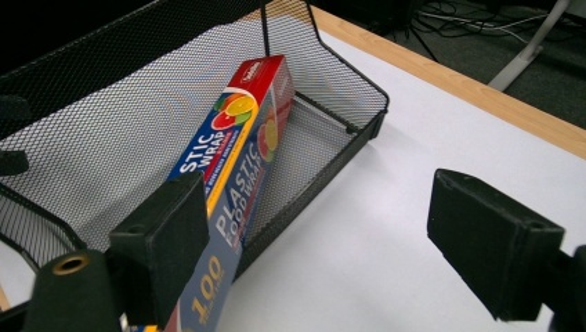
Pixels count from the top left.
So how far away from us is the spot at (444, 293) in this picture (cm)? 26.5 cm
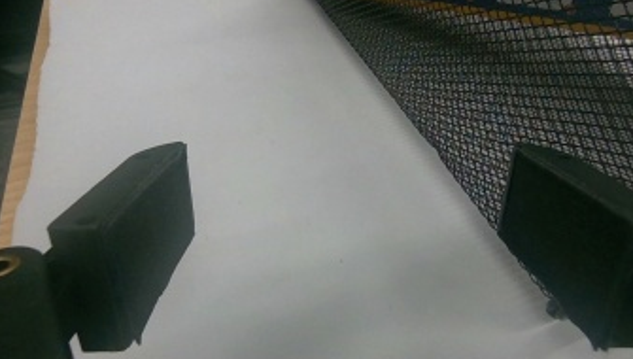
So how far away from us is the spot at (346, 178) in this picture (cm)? 20.2 cm
